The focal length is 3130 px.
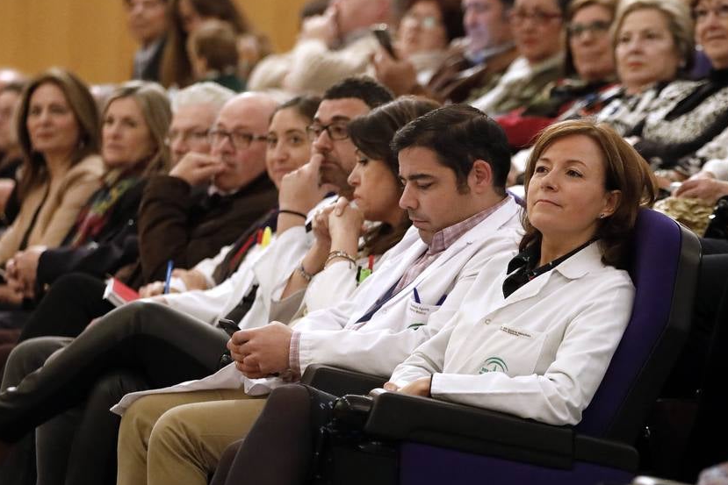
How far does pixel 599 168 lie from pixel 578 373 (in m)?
0.56

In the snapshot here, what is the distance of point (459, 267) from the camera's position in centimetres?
594

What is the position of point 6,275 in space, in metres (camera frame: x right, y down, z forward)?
(-1.08, 0.10, 9.52)

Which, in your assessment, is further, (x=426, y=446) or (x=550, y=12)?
(x=550, y=12)

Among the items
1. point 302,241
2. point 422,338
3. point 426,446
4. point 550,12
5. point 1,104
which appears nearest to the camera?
point 426,446

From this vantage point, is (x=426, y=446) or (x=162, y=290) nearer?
(x=426, y=446)

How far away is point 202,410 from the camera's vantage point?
580cm

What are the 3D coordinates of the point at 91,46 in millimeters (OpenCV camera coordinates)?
(-1446, -1040, 16691)

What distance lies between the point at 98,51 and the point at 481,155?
35.4ft

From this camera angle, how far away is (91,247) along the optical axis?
363 inches

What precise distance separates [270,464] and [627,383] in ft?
1.93

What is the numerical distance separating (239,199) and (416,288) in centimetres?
265

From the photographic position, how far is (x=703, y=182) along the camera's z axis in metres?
6.85

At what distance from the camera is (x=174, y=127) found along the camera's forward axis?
31.4 feet

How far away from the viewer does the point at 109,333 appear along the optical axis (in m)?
6.39

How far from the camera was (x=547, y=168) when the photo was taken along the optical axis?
546cm

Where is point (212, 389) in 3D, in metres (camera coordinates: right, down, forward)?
(-0.30, 0.29, 6.22)

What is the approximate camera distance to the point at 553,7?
10.2 meters

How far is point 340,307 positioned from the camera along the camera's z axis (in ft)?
21.4

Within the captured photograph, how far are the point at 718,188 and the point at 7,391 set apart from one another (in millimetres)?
1626

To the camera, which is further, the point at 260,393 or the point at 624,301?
the point at 260,393

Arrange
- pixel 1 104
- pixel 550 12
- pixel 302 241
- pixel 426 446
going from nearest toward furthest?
pixel 426 446
pixel 302 241
pixel 550 12
pixel 1 104

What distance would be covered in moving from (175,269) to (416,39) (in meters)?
4.61
